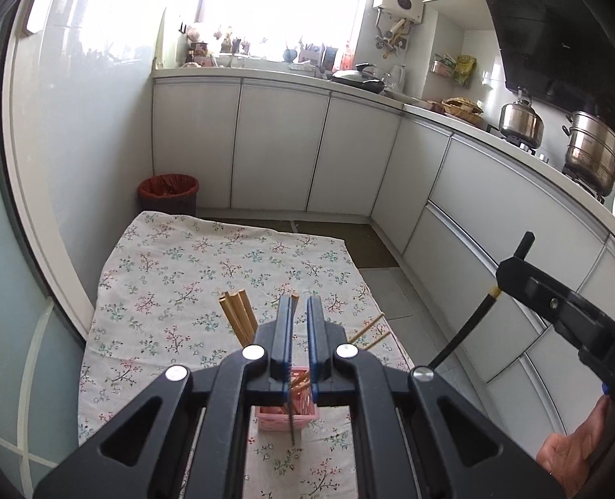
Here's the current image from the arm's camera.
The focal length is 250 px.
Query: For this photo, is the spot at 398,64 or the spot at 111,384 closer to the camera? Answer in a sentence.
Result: In the comparison between the spot at 398,64 and the spot at 111,384, the closer to the camera is the spot at 111,384.
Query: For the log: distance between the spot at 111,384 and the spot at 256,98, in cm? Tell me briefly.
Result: Straight-line distance, the spot at 111,384 to the spot at 256,98: 105.9cm.
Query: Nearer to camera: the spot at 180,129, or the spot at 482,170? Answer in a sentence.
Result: Of the spot at 180,129 and the spot at 482,170, the camera is closer to the spot at 482,170.
